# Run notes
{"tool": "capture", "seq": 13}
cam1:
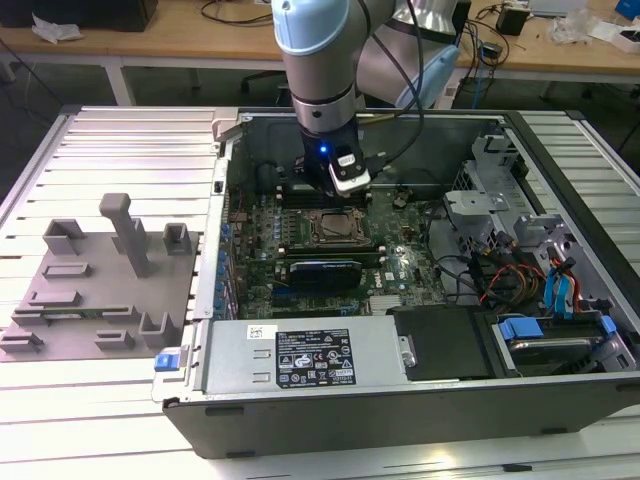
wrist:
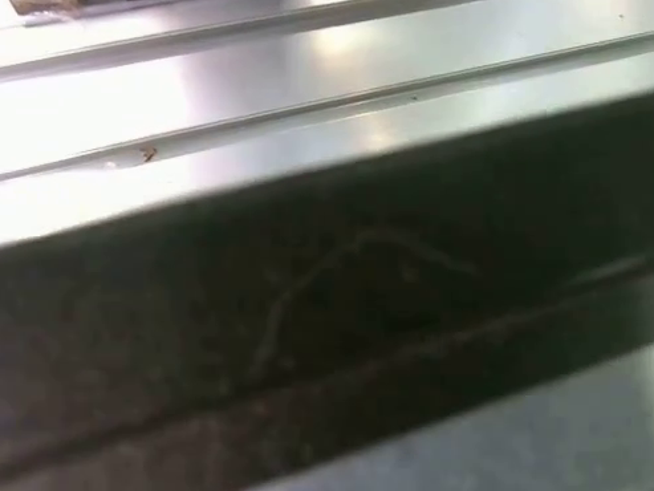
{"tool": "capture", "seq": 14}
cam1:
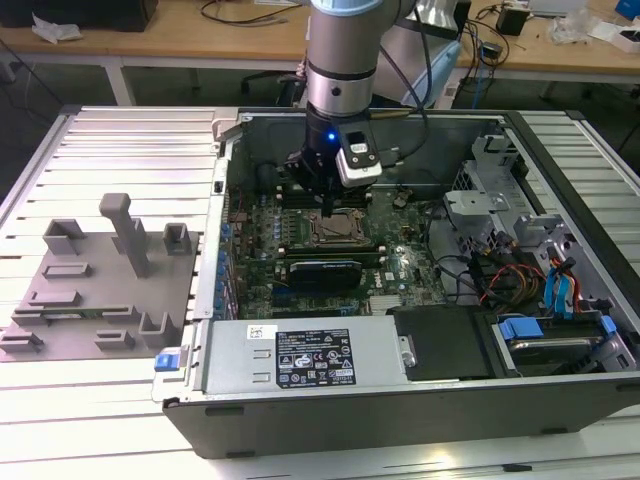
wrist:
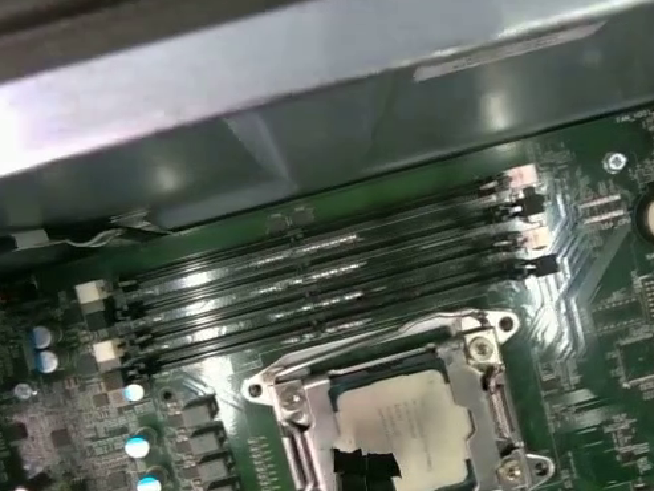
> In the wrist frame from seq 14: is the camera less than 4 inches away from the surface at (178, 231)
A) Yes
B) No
B) No
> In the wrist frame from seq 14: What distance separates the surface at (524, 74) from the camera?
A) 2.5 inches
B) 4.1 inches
B) 4.1 inches
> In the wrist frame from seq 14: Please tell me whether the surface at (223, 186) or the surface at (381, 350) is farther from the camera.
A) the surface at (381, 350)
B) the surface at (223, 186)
A) the surface at (381, 350)
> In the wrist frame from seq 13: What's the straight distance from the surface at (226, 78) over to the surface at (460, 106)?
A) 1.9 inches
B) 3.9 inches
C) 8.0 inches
B) 3.9 inches
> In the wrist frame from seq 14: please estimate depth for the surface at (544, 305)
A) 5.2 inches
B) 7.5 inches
B) 7.5 inches
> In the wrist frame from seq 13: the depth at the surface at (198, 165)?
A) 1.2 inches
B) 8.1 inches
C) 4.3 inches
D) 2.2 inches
B) 8.1 inches
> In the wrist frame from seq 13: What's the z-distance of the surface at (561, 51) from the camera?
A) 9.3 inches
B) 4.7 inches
A) 9.3 inches
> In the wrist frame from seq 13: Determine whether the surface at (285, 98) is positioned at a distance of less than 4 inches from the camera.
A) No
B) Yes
A) No
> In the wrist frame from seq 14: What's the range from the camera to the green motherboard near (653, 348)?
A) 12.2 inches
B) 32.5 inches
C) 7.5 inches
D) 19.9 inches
C) 7.5 inches
